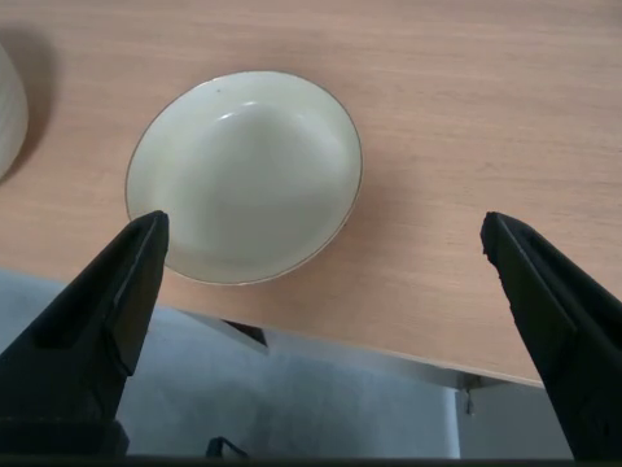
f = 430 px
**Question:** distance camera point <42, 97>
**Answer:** 29.5 centimetres

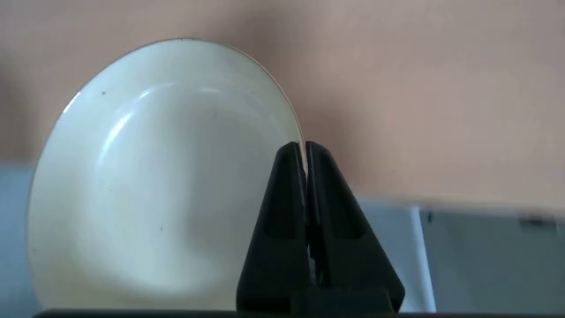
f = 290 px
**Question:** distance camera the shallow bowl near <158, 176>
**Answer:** 16.2 centimetres

